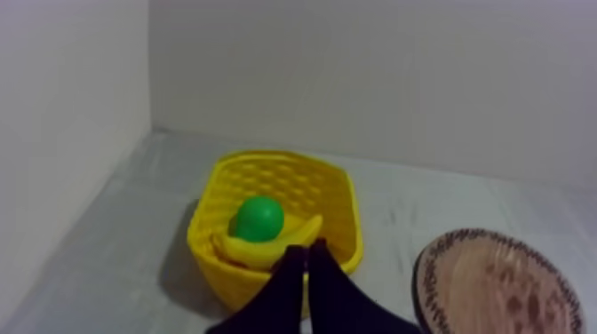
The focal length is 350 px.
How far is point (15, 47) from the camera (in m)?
0.28
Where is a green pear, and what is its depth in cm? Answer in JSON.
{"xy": [257, 218], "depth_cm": 45.0}
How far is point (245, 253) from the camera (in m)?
0.42
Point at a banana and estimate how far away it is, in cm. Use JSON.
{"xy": [266, 245], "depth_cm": 43.5}
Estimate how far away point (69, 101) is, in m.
0.41
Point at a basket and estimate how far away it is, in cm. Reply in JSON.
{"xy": [329, 191], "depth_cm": 49.1}
